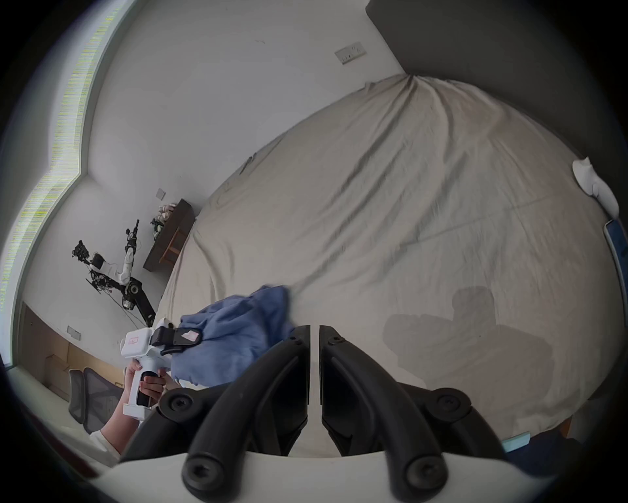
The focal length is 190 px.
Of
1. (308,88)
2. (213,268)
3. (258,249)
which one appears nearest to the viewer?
(258,249)

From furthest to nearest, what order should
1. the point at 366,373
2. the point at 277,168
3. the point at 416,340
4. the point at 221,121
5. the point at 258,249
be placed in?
the point at 221,121
the point at 277,168
the point at 258,249
the point at 416,340
the point at 366,373

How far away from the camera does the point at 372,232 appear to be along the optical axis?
0.940ft

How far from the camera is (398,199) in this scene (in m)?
0.29

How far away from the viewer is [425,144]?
30.8 centimetres

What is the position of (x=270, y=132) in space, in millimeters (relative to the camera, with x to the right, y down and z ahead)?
(-317, -881, 1175)

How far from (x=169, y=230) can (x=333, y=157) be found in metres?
1.76

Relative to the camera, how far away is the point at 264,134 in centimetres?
118.7

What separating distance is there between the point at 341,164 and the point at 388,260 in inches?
12.61

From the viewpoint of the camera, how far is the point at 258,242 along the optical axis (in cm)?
49.5

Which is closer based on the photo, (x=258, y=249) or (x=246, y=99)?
(x=258, y=249)

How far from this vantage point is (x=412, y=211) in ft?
0.84

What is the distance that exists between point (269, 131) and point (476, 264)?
1.45m

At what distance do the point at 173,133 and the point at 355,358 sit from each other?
1.88m

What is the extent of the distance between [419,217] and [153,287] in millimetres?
2778

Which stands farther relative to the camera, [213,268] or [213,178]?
[213,178]

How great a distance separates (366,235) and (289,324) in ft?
0.62

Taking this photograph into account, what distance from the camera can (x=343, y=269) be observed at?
28.5cm

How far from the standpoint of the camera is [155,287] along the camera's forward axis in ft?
6.00

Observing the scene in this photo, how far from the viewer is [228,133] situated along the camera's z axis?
1151mm

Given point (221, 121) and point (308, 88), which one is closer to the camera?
point (308, 88)

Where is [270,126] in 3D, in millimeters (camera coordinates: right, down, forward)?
(-311, -912, 1132)

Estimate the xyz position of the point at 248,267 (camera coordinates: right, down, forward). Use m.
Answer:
(-0.168, 0.040, 0.459)
